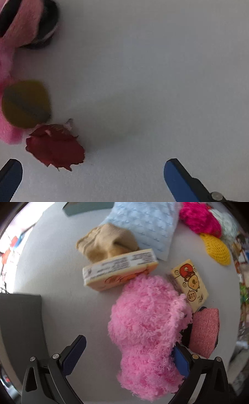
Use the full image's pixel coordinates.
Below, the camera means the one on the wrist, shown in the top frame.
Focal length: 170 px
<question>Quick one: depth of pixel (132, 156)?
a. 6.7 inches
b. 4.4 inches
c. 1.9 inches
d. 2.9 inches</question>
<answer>a</answer>
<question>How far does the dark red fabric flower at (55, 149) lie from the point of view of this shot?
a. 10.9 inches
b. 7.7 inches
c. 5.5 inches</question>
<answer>c</answer>
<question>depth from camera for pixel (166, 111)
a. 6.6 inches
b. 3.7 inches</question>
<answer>a</answer>
